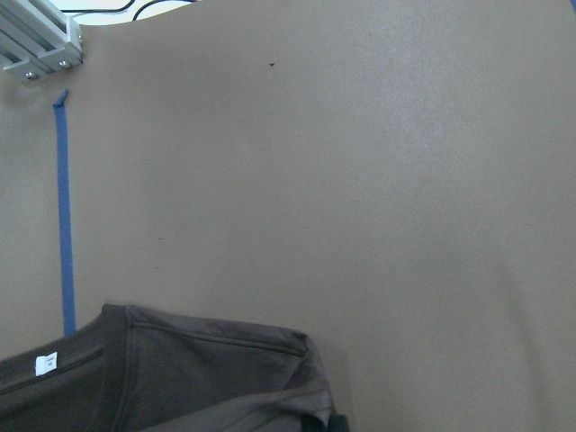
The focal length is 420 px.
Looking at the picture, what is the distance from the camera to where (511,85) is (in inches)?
11.09

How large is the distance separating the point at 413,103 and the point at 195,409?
255 millimetres

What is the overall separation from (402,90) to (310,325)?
0.18m

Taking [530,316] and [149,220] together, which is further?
[149,220]

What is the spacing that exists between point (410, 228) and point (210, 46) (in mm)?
215

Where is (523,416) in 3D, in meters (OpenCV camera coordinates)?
(0.134, 0.115, 0.237)

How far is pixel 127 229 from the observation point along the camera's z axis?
1.042ft

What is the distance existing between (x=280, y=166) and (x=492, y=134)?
14.6 centimetres

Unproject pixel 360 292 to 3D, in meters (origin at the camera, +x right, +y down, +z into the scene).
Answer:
(0.047, 0.051, 0.272)

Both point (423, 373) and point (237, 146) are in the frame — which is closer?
point (423, 373)

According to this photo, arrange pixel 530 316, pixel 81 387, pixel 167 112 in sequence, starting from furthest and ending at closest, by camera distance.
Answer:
pixel 167 112
pixel 81 387
pixel 530 316

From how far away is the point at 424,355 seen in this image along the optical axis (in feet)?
0.84

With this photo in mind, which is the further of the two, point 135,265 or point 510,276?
point 135,265

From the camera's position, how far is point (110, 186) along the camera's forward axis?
32.9cm

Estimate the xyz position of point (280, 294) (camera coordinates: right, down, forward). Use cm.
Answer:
(-0.6, 5.4, 28.2)

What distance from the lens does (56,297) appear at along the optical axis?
1.040ft

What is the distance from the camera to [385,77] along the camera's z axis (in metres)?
0.30

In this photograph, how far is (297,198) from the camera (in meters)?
0.29

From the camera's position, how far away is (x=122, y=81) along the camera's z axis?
0.35 meters

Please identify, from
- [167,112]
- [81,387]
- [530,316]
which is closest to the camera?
[530,316]

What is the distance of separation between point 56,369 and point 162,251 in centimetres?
11.4

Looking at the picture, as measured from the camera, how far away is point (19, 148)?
14.02 inches

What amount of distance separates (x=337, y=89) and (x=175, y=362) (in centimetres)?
22.6
